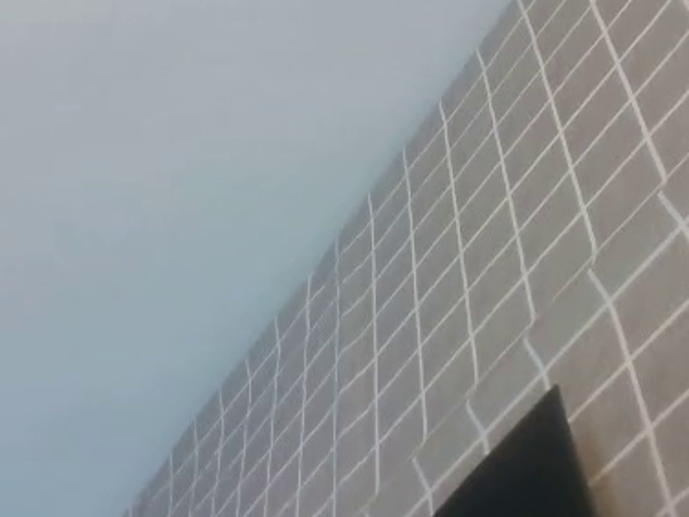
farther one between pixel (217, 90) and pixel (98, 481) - Pixel (98, 481)
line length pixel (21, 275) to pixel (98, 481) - 9.7 inches
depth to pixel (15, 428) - 38.1 inches
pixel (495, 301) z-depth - 23.1 inches
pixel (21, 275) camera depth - 34.2 inches
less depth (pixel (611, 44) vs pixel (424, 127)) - Pixel (611, 44)
